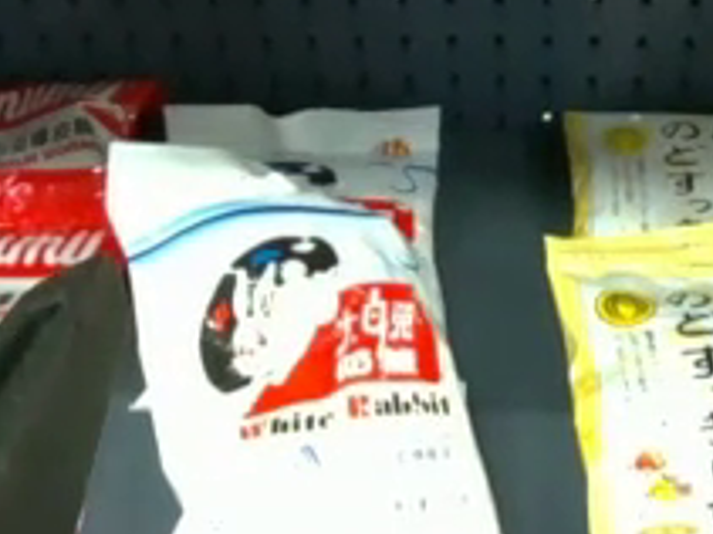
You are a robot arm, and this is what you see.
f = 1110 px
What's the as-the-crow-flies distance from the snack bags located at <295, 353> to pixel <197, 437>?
approx. 42 millimeters
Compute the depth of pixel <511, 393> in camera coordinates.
approx. 399 millimeters
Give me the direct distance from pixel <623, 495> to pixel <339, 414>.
approx. 95 millimeters
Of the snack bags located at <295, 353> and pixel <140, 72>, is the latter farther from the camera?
yes
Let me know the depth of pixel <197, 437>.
approx. 370 millimeters
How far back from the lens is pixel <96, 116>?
approx. 498 millimeters
